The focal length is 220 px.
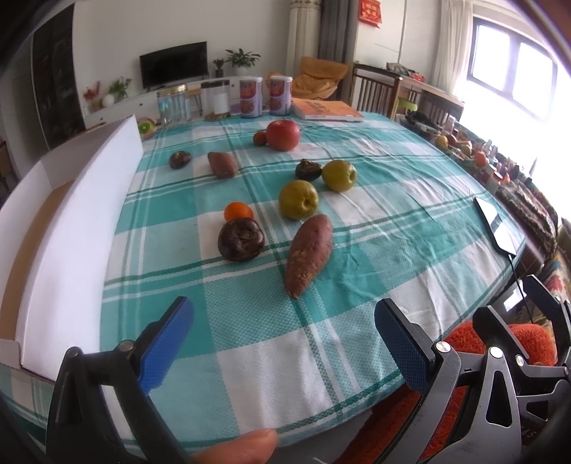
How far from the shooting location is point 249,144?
1.405 feet

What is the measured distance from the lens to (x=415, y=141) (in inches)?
21.62

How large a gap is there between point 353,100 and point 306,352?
2623 millimetres

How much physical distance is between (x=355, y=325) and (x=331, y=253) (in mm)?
85

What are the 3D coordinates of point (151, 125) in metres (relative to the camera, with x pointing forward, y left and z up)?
(0.462, 0.353, 0.300)

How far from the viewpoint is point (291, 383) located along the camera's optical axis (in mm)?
147

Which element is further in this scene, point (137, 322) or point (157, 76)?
point (157, 76)

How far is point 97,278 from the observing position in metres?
0.177

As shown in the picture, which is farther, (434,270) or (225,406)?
(434,270)

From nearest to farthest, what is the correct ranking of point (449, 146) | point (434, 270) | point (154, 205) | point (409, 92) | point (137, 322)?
point (137, 322), point (434, 270), point (154, 205), point (449, 146), point (409, 92)

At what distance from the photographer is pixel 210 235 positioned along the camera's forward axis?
0.822ft

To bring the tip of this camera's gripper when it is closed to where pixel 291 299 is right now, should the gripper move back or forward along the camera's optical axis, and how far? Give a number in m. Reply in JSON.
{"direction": "forward", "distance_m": 0.069}

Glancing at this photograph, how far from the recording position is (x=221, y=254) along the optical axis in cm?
21.9

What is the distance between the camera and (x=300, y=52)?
6.525 ft

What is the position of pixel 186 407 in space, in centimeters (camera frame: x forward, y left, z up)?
(12.4, 7.7, -13.7)

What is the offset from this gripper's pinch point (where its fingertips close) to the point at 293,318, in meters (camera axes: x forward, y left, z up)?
(0.056, -0.009, -0.038)

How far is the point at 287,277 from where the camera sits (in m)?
0.199

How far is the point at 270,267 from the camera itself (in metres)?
0.224

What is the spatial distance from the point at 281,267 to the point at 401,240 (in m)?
0.162

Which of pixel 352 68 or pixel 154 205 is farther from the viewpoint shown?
pixel 352 68

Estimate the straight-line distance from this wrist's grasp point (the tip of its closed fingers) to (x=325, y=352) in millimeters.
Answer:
81

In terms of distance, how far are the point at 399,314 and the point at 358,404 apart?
0.373 feet

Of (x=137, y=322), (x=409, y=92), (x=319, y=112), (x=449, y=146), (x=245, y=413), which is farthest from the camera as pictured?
(x=409, y=92)

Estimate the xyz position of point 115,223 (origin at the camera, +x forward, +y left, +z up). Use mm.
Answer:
(250, 240, 19)

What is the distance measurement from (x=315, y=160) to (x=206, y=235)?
25.0cm

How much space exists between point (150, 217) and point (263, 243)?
0.173 m

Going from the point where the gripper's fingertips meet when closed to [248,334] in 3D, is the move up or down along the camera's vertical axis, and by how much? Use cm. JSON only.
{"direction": "down", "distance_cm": 4.9}
